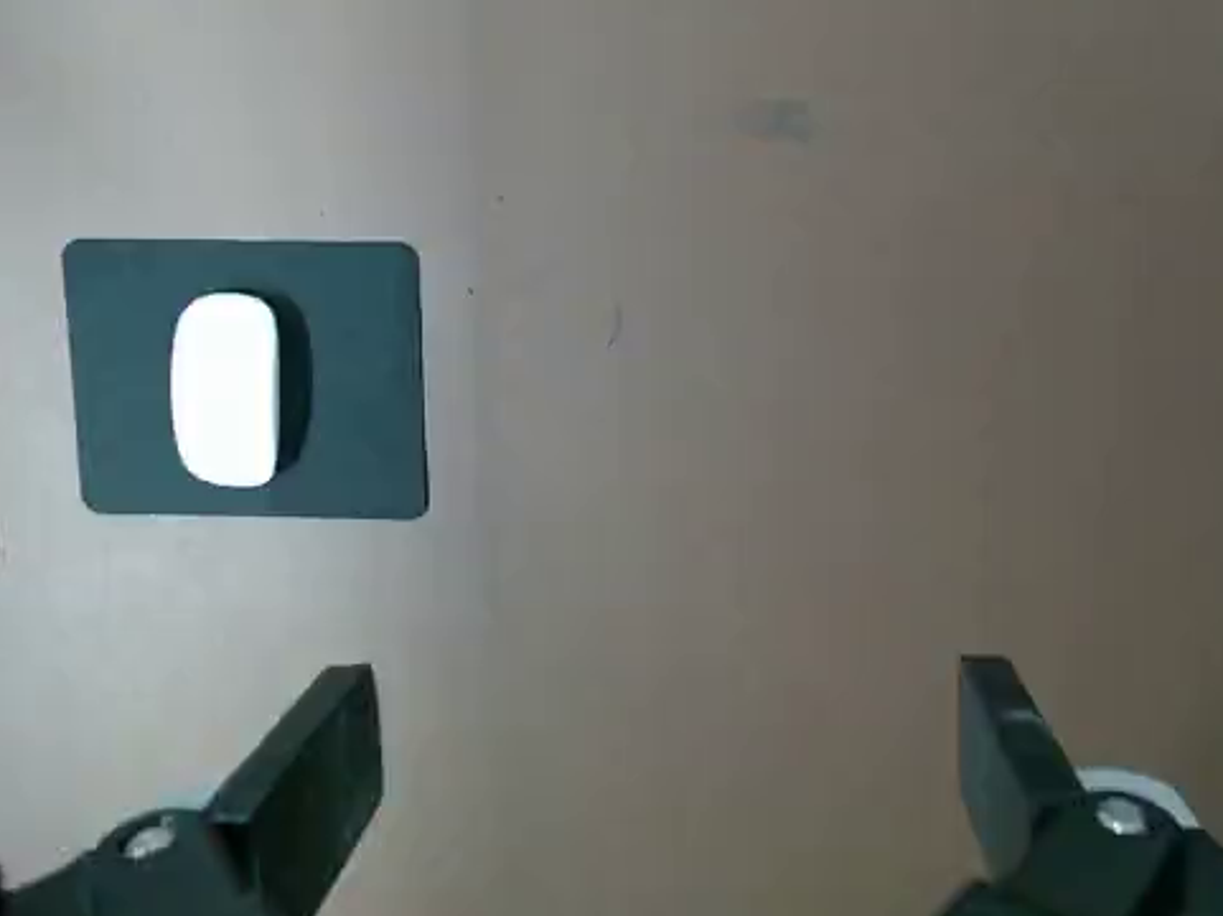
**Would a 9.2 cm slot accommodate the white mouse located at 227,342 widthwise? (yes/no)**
Yes.

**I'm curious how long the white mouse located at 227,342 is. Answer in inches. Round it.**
It's about 4 in long.

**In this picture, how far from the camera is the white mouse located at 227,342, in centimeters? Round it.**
Somewhere near 55 cm.

